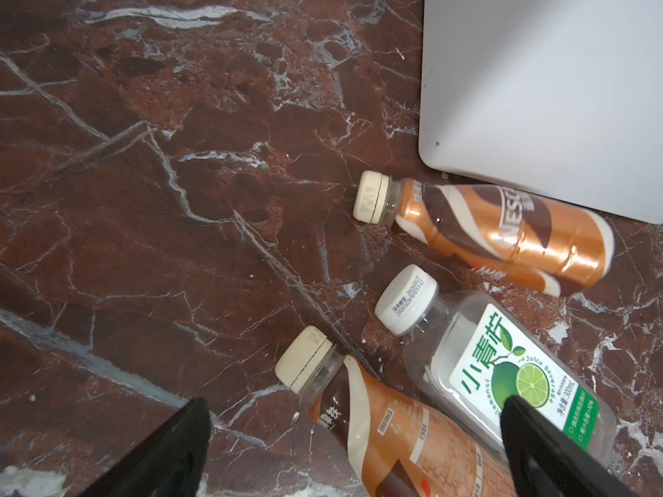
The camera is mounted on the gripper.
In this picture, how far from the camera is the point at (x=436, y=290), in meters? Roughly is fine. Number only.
0.17
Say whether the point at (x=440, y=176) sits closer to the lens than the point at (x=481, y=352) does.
No.
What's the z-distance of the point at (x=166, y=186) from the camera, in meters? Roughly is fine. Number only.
0.20
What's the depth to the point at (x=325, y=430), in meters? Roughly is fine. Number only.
0.18
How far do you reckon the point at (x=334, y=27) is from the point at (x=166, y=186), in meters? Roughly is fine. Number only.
0.18
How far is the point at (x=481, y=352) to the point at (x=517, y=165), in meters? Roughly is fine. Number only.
0.13
